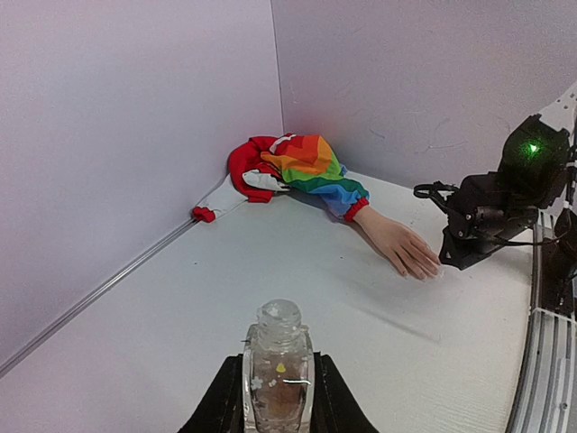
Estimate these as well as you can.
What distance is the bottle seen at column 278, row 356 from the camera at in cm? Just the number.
8.1
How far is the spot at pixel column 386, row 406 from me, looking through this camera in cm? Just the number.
32.9
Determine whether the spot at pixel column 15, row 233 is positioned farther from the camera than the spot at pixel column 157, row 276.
no
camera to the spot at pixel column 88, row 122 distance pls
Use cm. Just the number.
46.0
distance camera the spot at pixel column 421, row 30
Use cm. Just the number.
53.6
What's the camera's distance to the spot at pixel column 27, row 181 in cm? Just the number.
39.5
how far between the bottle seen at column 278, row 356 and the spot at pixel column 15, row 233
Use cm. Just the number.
55.8
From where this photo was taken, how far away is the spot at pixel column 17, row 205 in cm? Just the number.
38.8
